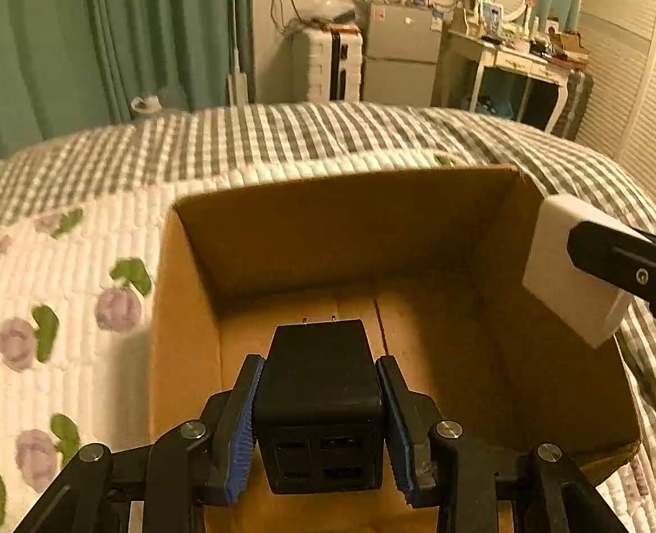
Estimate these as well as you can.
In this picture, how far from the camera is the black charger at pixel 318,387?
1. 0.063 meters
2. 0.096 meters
2
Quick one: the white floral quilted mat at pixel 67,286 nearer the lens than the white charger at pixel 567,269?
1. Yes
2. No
2
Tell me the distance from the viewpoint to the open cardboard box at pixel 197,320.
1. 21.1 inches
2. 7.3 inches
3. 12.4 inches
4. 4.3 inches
2
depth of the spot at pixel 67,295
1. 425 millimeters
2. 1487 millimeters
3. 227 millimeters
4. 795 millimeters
3
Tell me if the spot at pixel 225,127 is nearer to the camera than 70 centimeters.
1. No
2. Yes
2
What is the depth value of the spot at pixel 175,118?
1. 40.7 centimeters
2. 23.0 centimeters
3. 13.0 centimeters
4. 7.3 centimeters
1
